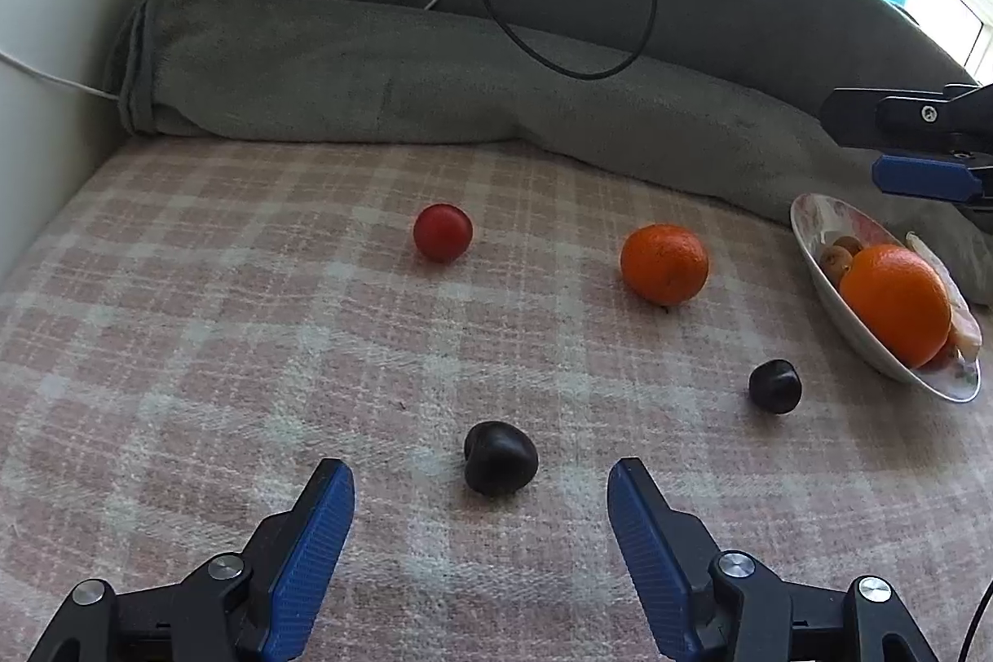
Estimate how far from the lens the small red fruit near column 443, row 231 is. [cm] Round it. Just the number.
21
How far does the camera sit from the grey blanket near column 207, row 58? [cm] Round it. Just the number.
23
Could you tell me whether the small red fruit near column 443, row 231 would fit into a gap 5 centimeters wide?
yep
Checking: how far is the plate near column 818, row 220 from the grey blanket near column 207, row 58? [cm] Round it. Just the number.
40
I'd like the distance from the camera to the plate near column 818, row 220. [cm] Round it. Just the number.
28
